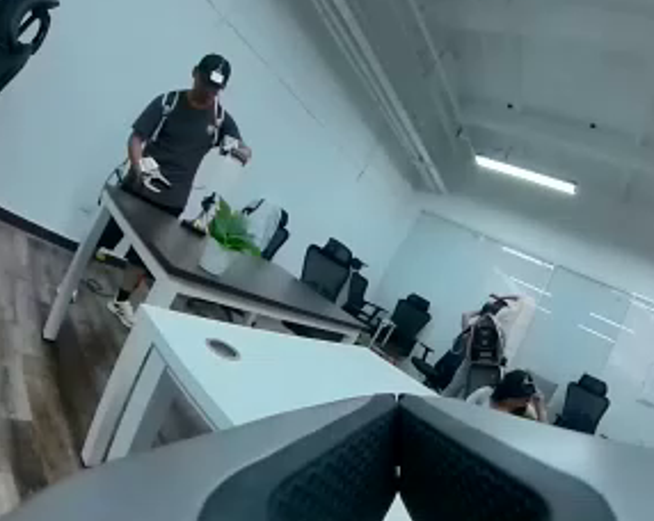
**Given 2 meters, is the surface at 225,97 nearer the camera than that?
[A] Yes
[B] No**
B

**Estimate the extra distance from the camera to the surface at 373,1 compared with the surface at 152,60.
[A] 0.93 meters
[B] 0.51 meters**
B

**Find the depth of the surface at 403,327.
[A] 7.41 meters
[B] 4.29 meters**
B

**How far is the surface at 373,1 away from the surface at 403,327?
[A] 3.73 meters
[B] 5.27 meters**
A

**How much extra distance from the camera does the surface at 460,7 have compared with the surface at 273,282?
[A] 1.20 meters
[B] 1.96 meters**
A

**Checking: how far is the surface at 357,81 from my camera right now?
[A] 1.89 meters
[B] 3.59 meters**
B

